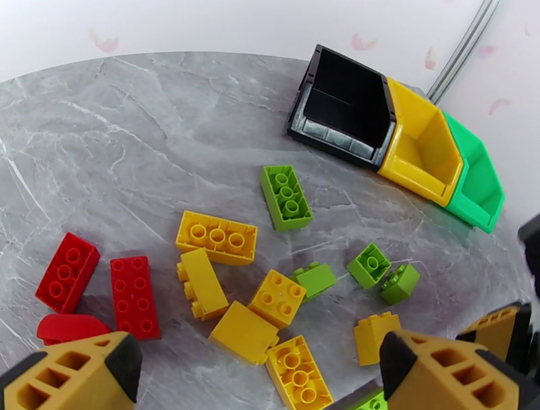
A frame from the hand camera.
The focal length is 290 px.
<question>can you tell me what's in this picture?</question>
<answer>a grey marble-look table with red, yellow and green toy bricks scattered on it, three bins in black, yellow and green at the back, and gripper fingers along the bottom edge.</answer>
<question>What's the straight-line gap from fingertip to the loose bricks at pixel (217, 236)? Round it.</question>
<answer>0.15 metres.</answer>
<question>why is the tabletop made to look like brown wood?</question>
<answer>it isn't, the tabletop has a grey marble look.</answer>
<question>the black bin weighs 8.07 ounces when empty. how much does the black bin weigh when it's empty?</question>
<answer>8.07 ounces</answer>
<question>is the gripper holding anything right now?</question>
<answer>it doesn't look like it's gripping anything, though a red piece sits right by the left finger.</answer>
